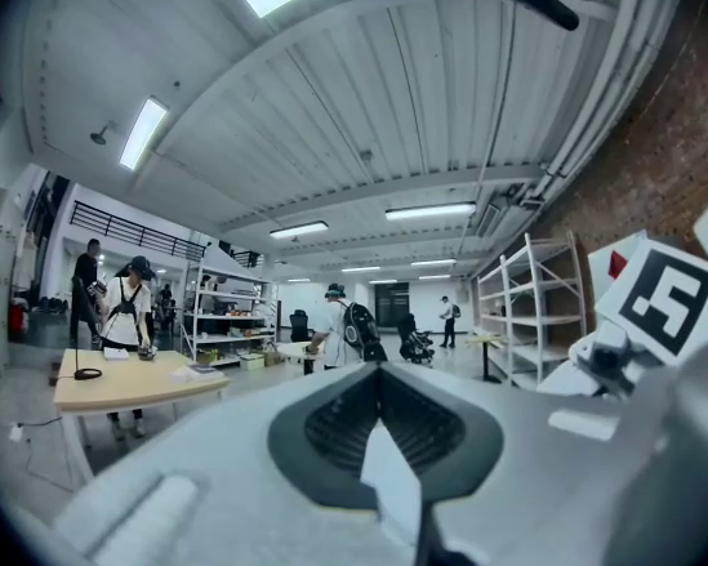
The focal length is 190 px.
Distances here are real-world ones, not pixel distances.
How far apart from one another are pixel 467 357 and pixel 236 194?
5.20 m

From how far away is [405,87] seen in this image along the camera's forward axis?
99.5 cm

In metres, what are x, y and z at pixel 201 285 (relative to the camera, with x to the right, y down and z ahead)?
(-2.717, 0.090, 3.017)

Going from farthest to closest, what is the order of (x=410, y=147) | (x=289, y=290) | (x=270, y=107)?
(x=289, y=290) → (x=410, y=147) → (x=270, y=107)

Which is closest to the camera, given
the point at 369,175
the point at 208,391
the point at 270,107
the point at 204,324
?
the point at 208,391

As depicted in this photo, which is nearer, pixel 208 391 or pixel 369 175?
pixel 208 391

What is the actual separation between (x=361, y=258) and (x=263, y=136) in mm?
3360

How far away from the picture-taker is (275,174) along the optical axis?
2.09 meters

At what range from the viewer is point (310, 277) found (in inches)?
188.61

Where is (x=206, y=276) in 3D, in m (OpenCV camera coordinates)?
(-2.773, -0.076, 3.215)

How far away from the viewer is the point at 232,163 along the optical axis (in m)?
1.81

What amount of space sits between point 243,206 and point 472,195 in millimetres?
3562

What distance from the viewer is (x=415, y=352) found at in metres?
3.01

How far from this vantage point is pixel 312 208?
257.5 cm

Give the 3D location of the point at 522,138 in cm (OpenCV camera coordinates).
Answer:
(166.3, -141.1, 119.8)

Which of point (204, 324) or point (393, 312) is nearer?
point (204, 324)

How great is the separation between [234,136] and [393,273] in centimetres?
400.8

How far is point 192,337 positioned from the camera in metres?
2.63

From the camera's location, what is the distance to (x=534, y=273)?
149.4 cm

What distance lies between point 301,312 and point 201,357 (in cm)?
214.0

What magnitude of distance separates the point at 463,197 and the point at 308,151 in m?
2.20

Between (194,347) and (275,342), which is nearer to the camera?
(194,347)

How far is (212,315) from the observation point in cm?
296.0
